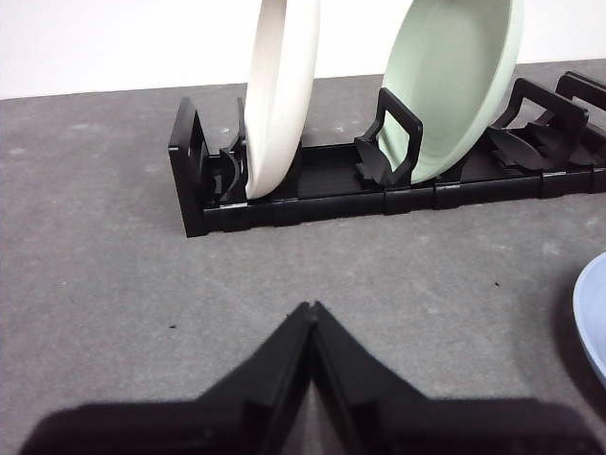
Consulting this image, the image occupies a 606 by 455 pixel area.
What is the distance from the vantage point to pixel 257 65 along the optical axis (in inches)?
17.02

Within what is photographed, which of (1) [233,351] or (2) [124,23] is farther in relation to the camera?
(2) [124,23]

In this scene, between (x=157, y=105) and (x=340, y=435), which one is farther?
(x=157, y=105)

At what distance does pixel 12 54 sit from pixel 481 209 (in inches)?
27.49

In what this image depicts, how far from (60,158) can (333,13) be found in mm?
455

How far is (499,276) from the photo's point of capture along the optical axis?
30.6cm

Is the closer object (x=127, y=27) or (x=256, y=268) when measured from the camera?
(x=256, y=268)

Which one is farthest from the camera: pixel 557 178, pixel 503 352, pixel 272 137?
pixel 557 178

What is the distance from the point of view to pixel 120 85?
0.708m

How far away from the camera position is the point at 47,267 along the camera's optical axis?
0.332m

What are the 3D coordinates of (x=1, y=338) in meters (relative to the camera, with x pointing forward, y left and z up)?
(0.275, 0.188, -0.069)

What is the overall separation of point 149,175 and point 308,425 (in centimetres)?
32.1

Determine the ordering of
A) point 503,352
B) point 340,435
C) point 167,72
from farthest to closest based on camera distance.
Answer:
point 167,72 > point 503,352 > point 340,435

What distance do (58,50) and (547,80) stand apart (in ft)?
2.484

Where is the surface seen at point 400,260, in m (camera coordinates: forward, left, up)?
(0.324, -0.073, -0.025)

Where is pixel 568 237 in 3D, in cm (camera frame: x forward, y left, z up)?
(34.1, -20.9, -0.8)

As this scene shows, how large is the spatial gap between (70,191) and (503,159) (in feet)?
1.395

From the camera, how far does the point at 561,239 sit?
1.112 feet

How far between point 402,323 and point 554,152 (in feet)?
0.778

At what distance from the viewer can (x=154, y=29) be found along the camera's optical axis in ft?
2.193

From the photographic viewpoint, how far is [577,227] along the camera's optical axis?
1.153ft

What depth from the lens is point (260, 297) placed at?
0.298m

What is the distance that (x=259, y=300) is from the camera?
294 mm
